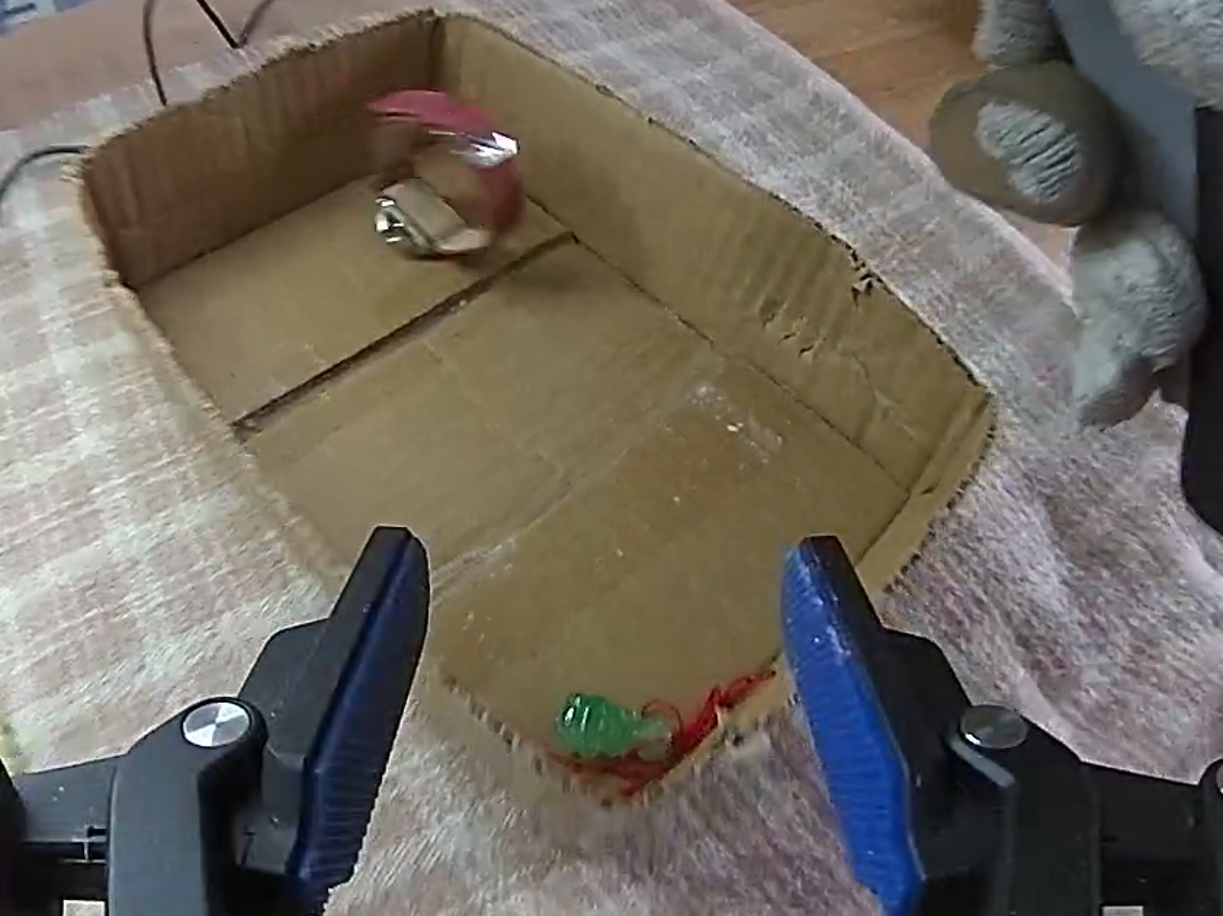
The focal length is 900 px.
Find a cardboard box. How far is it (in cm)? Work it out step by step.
Position in the image: (664, 383)
Edge pixels: (301, 524), (723, 168)
Span in the image = √((723 − 301)² + (524 − 168)²) = 552 px
Actual span ≈ 17.3 cm
Distance = focal length × actual span ÷ span in the image = 900 × 17.3 ÷ 552 = 28.2 cm
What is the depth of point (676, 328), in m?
0.32
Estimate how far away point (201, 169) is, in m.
0.29
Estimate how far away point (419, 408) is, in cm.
27.8
